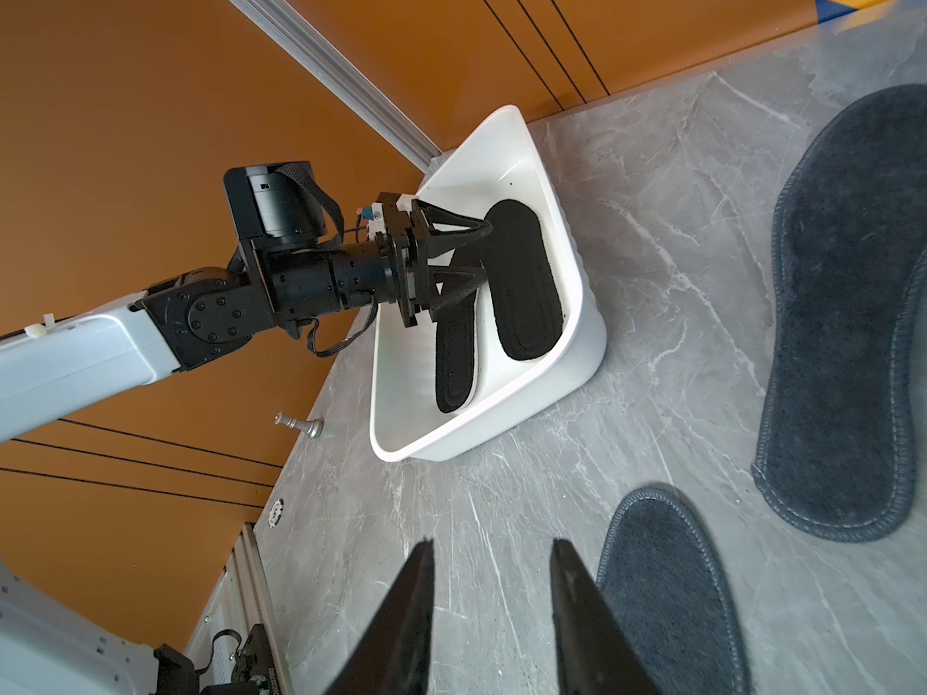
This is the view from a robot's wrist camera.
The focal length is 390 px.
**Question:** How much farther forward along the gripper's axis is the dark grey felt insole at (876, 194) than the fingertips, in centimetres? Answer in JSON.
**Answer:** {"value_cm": 18.7}

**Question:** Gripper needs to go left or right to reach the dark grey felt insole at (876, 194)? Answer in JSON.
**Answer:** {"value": "right"}

